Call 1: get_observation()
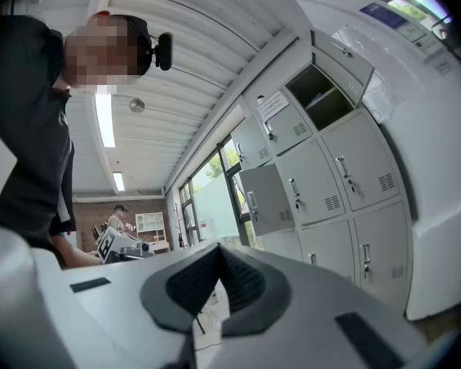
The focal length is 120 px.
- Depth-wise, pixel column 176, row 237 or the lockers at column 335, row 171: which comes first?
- the lockers at column 335, row 171
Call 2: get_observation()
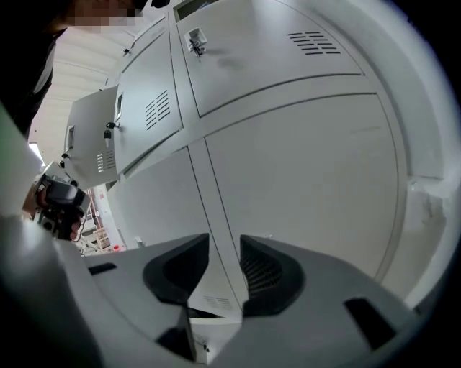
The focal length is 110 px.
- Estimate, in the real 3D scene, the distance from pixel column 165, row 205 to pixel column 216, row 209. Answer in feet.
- ~0.3 feet
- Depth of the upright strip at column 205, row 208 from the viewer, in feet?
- ~0.5 feet
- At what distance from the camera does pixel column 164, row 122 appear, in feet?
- ~0.5 feet
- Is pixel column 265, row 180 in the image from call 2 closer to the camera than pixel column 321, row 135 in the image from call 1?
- yes
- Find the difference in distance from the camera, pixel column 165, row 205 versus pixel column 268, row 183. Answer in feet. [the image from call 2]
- ~0.2 feet
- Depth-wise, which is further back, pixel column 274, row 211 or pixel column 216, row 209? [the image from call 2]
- pixel column 216, row 209
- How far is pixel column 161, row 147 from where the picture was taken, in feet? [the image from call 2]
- ~0.6 feet
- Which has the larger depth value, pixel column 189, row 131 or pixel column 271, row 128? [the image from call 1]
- pixel column 189, row 131
